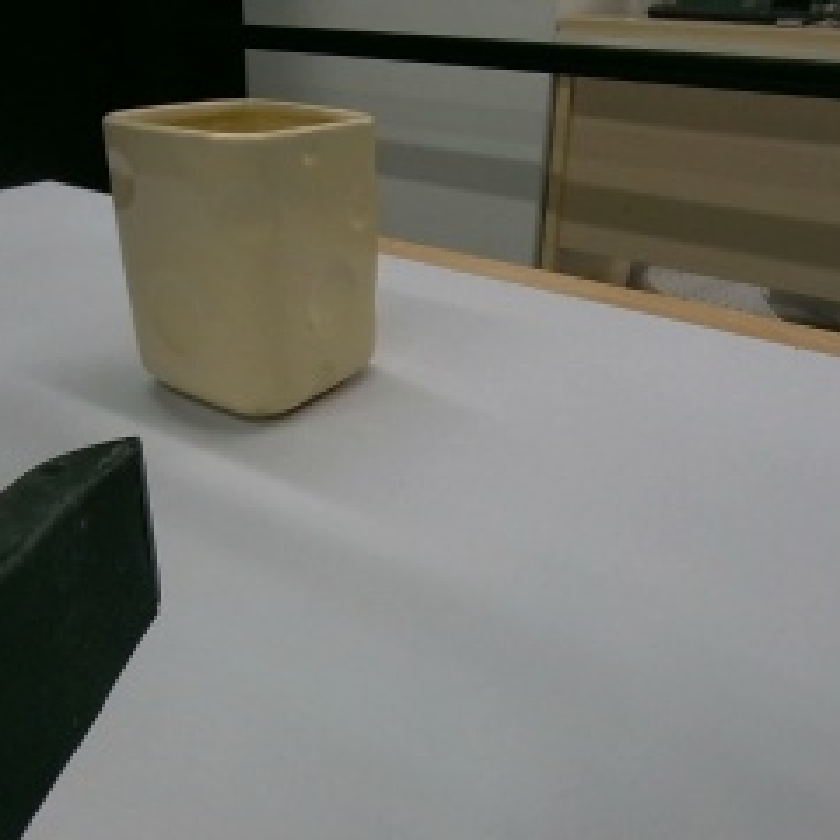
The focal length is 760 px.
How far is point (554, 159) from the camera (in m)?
1.492
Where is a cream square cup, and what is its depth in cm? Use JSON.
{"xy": [243, 173], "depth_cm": 24.9}
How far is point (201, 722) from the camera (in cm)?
17.8
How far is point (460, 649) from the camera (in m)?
0.201
